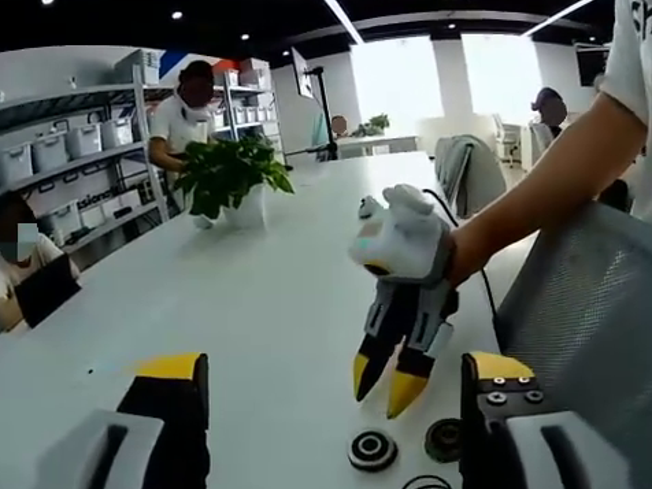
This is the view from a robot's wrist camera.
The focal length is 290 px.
For this image, is the potted plant at x=230, y=171 less than 30 cm away from the camera? Answer in JSON.
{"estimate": false}
Estimate the true distance between the potted plant at x=230, y=171 and pixel x=233, y=452. Give it in cm. Roughly is fine. Answer in JSON.
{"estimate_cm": 71}
Find the real distance, not the image one, between pixel x=506, y=434 and pixel x=228, y=314. Give it in cm. Roughly is fine. Answer in JSON.
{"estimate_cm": 47}
does pixel x=228, y=314 sit further than 30 cm away from the lens
Answer in JSON.
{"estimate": true}
How do pixel x=493, y=25 and pixel x=506, y=434 compare, which is closer to the camera? Answer in JSON.
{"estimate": "pixel x=506, y=434"}
